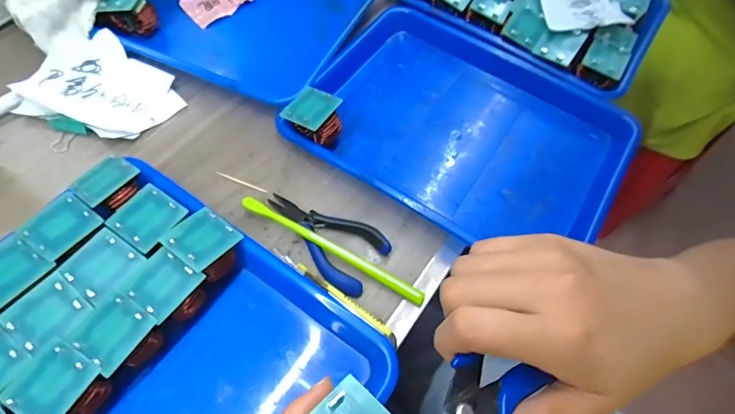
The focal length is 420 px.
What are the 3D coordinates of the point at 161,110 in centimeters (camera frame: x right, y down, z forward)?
(-22.6, -10.7, 46.8)

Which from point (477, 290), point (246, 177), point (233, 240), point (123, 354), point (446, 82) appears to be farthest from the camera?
point (446, 82)

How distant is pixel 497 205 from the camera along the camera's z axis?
419 mm

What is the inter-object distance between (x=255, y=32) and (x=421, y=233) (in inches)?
13.31

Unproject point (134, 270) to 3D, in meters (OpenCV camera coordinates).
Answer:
(-0.183, 0.050, 0.339)

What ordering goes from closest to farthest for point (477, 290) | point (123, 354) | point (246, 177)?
point (477, 290), point (123, 354), point (246, 177)

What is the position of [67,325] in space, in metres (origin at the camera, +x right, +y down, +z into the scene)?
(-0.219, 0.086, 0.317)

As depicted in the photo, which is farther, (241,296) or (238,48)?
(238,48)

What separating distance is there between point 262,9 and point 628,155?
47.8 centimetres

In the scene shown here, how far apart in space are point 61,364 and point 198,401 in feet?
0.318

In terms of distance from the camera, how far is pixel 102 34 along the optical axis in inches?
19.02

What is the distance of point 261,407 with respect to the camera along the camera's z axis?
1.081 ft

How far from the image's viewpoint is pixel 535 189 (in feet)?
1.412

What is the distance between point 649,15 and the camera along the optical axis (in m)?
0.556

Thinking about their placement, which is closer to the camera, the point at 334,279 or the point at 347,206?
the point at 334,279

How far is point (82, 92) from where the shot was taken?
46.5 cm

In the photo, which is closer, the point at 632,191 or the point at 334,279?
the point at 334,279

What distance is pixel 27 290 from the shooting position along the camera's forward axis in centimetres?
32.7

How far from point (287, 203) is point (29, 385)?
228 mm

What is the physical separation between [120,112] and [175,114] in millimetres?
56

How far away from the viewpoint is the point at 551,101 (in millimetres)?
482

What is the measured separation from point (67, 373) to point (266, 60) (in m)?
0.368

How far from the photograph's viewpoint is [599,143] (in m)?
0.455
